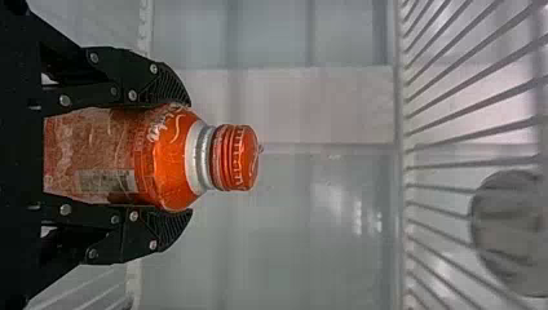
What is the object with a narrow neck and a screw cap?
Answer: A plastic bottle.
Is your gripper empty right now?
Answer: No, the gripper is holding something.
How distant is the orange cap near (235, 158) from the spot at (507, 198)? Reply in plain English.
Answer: I'd say 14 cm.
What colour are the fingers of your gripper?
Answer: Black.
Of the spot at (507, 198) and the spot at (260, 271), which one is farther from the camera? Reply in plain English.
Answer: The spot at (260, 271) is further away.
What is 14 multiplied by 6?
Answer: 14 multiplied by 6 is 84.
